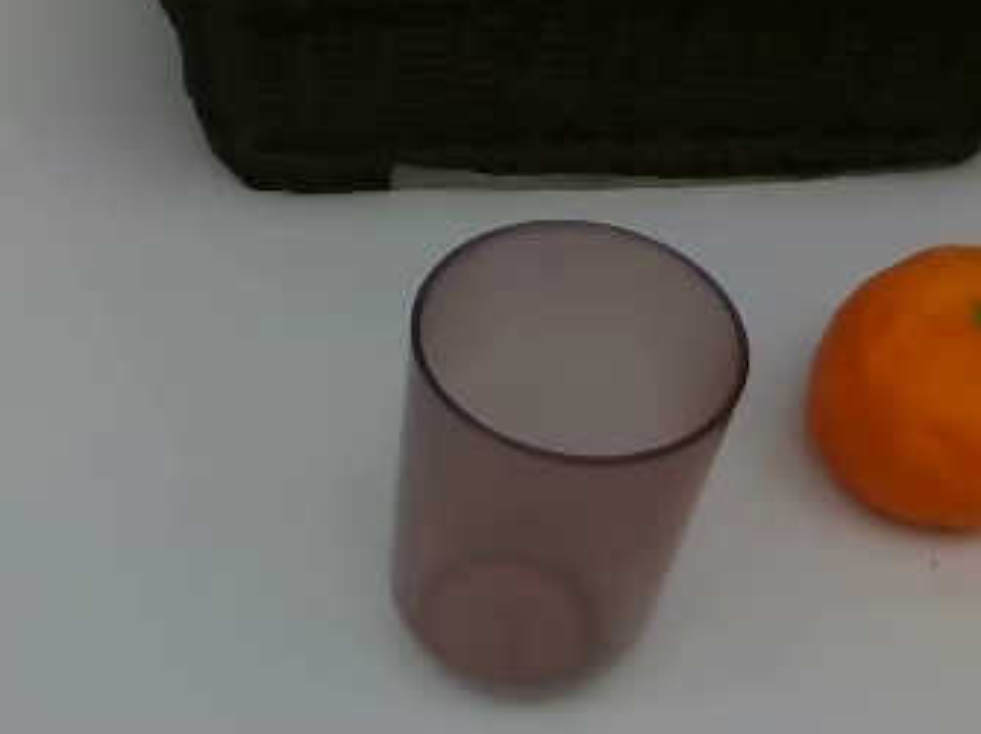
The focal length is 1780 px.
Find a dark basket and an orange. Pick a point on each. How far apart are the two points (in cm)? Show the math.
Dark basket: at (612, 74), depth ≈ 49.0 cm
Orange: at (964, 389), depth ≈ 43.1 cm
Offset in the image plane ≈ 11.7 cm
Depth offset = 49.0 − 43.1 = 5.9 cm
Distance = √(offset in the image plane² + depth offset²) = √(11.7² + 5.9²) = 13.1 cm
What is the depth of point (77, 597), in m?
0.448
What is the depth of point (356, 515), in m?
0.462
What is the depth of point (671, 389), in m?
0.382
